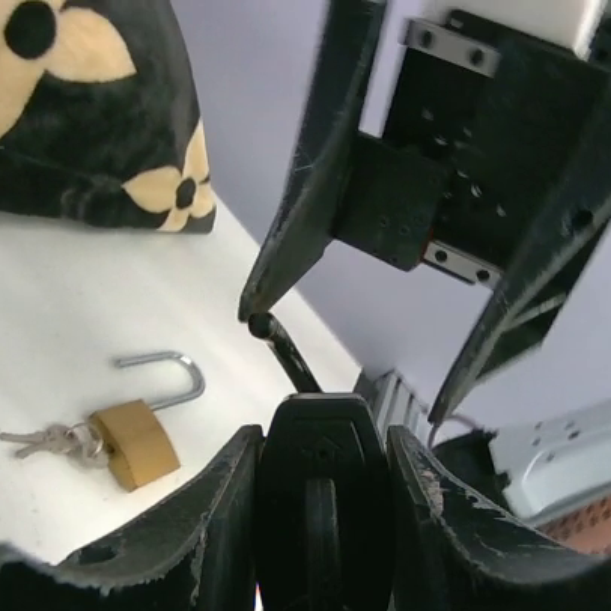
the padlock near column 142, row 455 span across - 4.2 cm
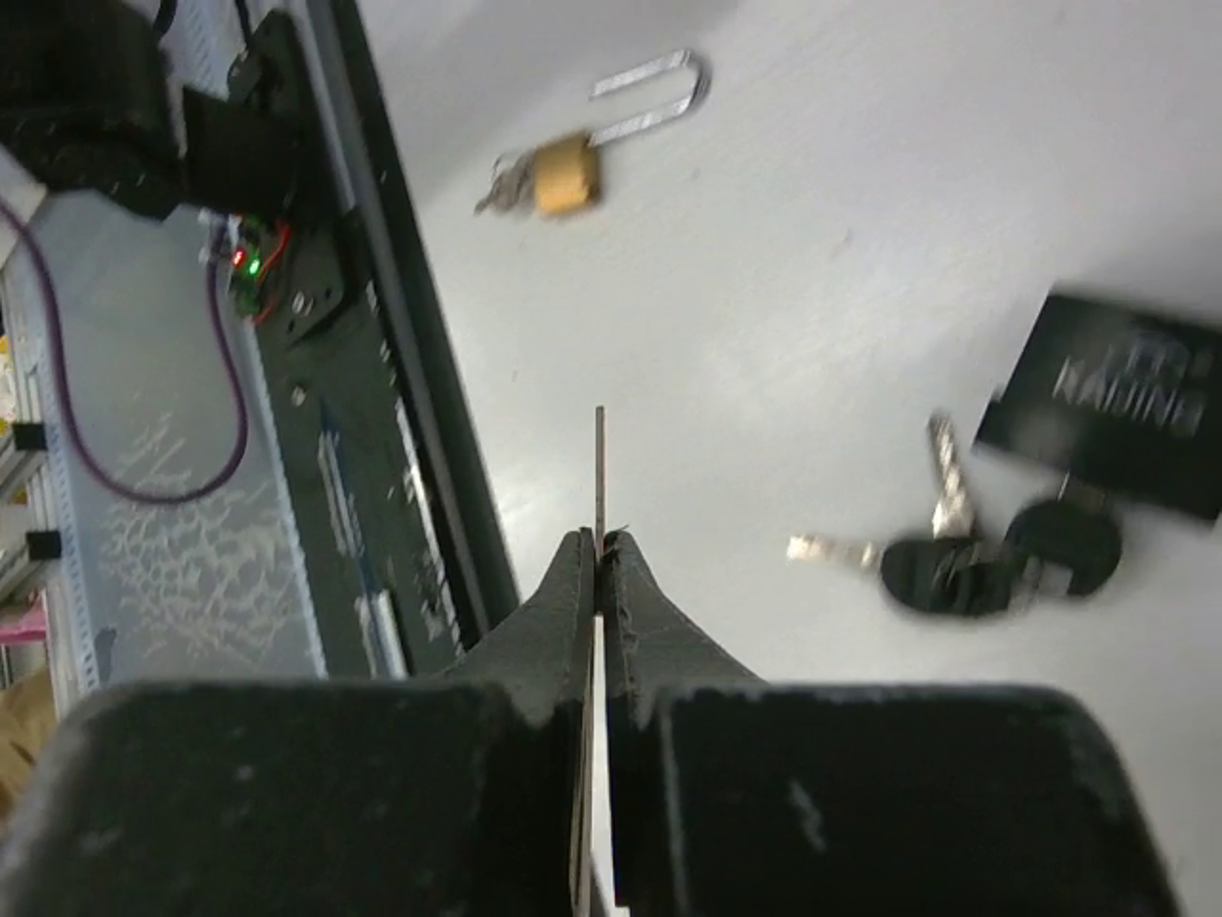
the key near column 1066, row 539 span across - 2.6 cm
